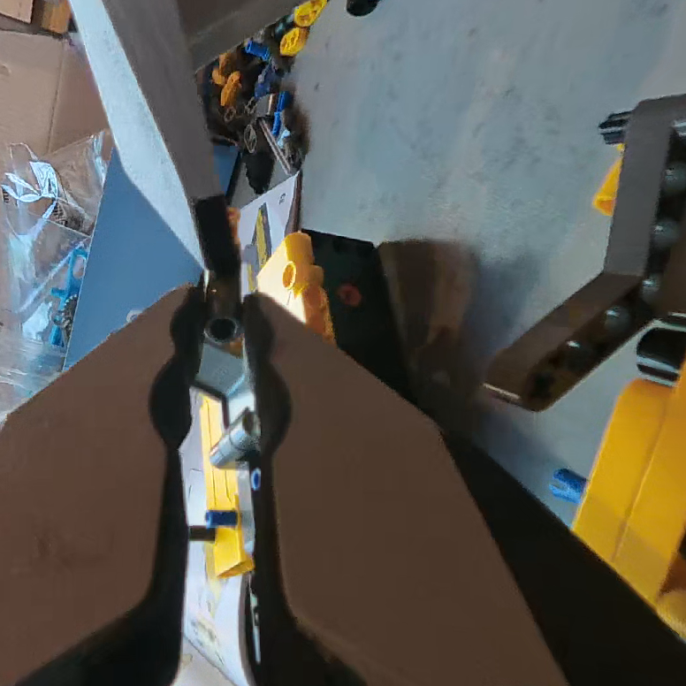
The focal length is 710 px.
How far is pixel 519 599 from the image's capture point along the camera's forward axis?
7.6 cm

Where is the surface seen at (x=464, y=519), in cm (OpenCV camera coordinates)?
(1.3, 2.1, 8.5)

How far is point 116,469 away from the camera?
0.277ft

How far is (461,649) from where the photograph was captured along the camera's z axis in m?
0.070

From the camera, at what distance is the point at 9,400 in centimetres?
31.4

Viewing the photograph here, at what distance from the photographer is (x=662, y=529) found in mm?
105

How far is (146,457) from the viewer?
0.087 m

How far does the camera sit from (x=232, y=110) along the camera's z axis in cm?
30.4

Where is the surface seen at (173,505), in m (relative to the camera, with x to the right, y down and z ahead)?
(-0.021, 0.019, 0.081)

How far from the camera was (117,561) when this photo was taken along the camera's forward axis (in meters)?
0.072

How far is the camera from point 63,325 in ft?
1.216
